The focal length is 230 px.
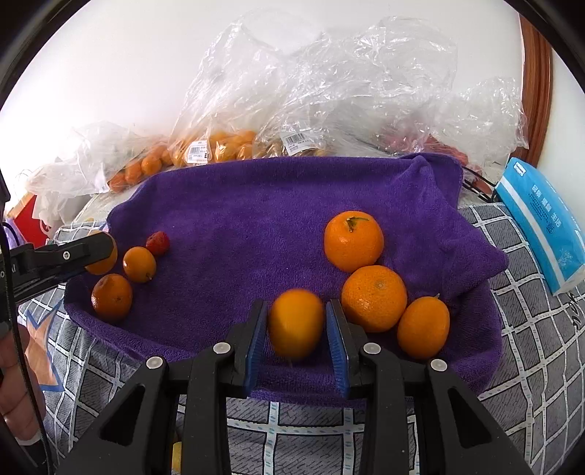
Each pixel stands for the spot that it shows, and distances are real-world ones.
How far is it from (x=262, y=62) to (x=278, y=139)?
0.437ft

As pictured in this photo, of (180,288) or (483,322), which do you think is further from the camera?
(180,288)

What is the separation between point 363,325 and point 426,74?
0.234 meters

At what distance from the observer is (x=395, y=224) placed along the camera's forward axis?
0.617 feet

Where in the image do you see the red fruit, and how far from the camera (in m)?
(158,243), 0.177 m

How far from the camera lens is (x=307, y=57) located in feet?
0.782

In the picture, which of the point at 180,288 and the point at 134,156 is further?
the point at 134,156

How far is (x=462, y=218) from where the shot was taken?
0.140 metres

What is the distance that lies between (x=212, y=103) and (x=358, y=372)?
0.370m

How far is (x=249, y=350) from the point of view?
3.02 inches

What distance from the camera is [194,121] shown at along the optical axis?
0.963ft

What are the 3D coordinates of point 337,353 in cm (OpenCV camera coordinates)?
(1.6, 4.2, 8.3)

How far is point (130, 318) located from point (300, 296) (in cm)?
14.6

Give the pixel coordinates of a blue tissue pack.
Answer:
(540, 223)

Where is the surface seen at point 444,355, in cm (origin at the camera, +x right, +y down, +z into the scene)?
(8.8, 6.4, 10.2)

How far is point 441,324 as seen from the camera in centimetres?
9.8

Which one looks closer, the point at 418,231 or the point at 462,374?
the point at 462,374

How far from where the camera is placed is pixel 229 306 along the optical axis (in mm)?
149

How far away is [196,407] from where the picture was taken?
4.7 centimetres
